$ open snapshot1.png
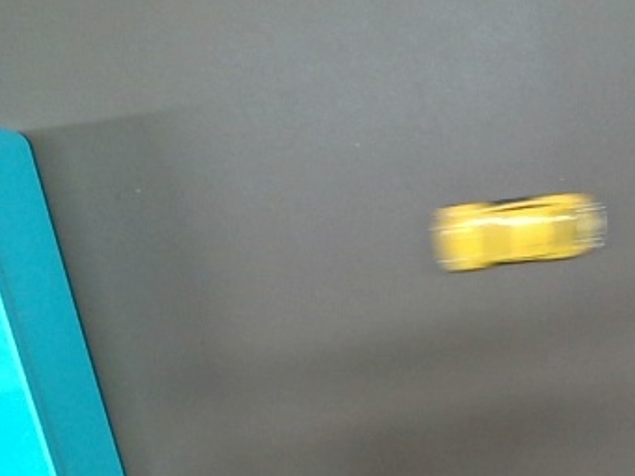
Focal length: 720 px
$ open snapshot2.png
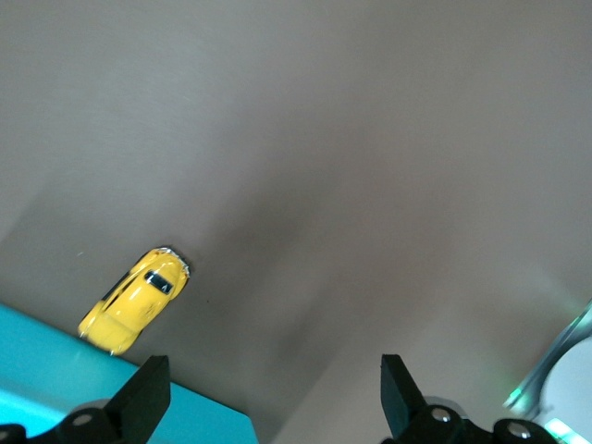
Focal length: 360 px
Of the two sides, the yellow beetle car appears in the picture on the left.
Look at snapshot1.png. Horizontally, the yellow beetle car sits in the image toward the right.
